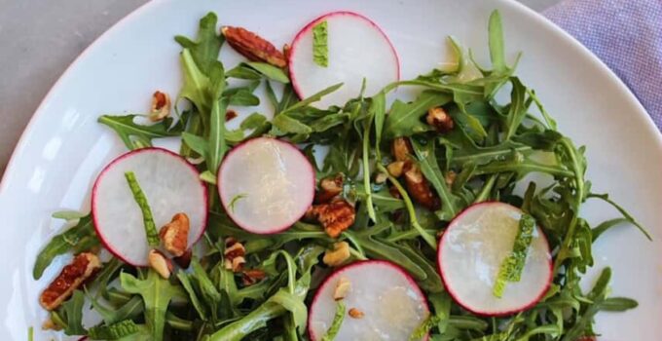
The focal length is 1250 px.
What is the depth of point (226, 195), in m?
0.437
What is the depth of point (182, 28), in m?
0.454
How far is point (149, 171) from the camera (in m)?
0.439
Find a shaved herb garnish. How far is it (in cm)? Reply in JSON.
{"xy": [515, 255], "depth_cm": 44.1}
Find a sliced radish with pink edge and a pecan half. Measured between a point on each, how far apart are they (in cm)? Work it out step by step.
Sliced radish with pink edge: at (160, 195), depth ≈ 43.9 cm
Pecan half: at (253, 46), depth ≈ 45.2 cm
Difference across the image ≈ 6.2 cm
Depth difference = 45.2 − 43.9 = 1.3 cm
Total distance = √(difference across the image² + depth difference²) = √(6.2² + 1.3²) = 6.3 cm
